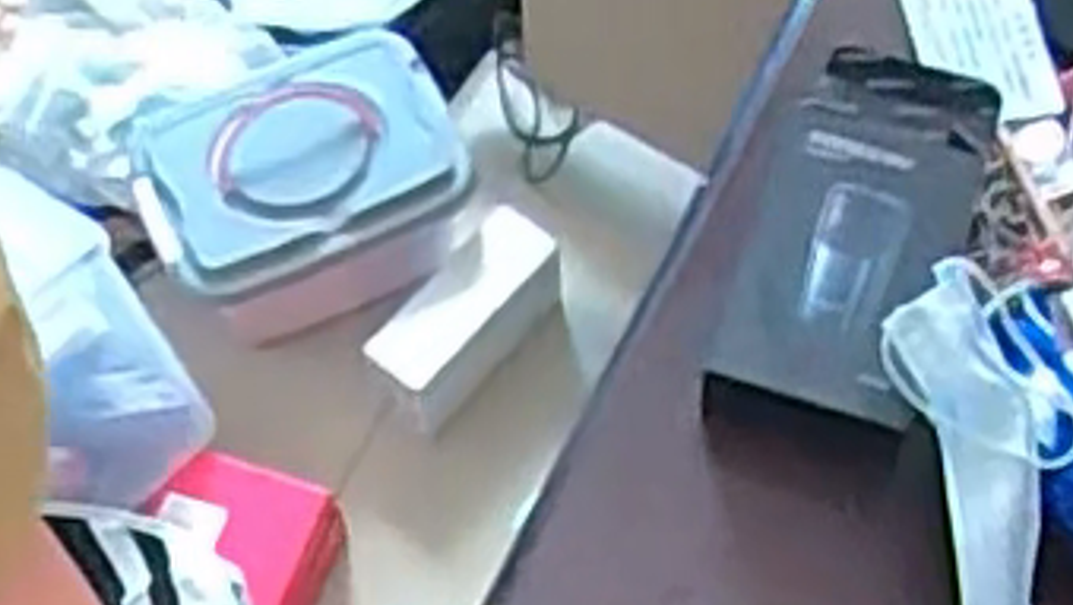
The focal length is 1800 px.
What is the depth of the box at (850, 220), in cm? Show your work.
Edges: (913, 63), (802, 413)
Real size ≈ 14.7 cm
Size in the image = √((913 − 802)² + (413 − 63)²) = 367 px
Distance = focal length × real size ÷ size in the image = 1800 × 14.7 ÷ 367 = 72.1 cm
